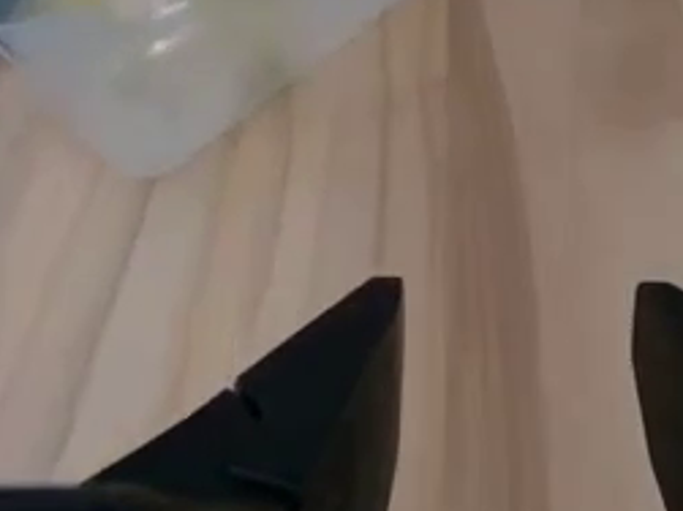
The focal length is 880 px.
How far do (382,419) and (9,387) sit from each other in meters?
0.24

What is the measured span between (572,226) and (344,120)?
0.353 ft

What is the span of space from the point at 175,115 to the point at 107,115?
0.95 inches

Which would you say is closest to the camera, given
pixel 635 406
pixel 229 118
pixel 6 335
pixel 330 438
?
pixel 330 438

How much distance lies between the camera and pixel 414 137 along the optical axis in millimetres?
317

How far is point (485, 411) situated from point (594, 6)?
0.585ft

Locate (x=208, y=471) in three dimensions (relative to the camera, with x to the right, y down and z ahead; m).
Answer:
(-0.009, 0.015, 0.065)

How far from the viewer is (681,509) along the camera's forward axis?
0.09 metres

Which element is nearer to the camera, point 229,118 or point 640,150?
point 640,150

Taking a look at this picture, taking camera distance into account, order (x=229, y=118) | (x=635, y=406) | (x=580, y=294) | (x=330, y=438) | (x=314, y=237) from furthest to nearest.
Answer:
(x=229, y=118) > (x=314, y=237) > (x=580, y=294) > (x=635, y=406) > (x=330, y=438)

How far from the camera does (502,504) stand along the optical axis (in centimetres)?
22.0

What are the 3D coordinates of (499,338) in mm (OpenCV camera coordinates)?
(45, 23, 250)

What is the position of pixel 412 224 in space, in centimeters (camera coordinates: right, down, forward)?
(2.4, -1.1, 29.0)

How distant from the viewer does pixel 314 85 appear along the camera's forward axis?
1.168ft

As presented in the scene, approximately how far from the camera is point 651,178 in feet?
0.88

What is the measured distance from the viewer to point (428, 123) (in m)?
0.32

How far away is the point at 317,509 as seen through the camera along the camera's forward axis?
0.221ft

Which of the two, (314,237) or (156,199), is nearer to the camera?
(314,237)

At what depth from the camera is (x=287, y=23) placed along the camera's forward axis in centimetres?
34.4

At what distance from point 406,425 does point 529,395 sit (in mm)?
34

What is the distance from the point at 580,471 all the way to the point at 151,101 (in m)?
0.21

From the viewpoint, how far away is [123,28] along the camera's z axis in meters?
0.31

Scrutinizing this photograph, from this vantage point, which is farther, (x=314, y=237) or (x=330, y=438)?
(x=314, y=237)
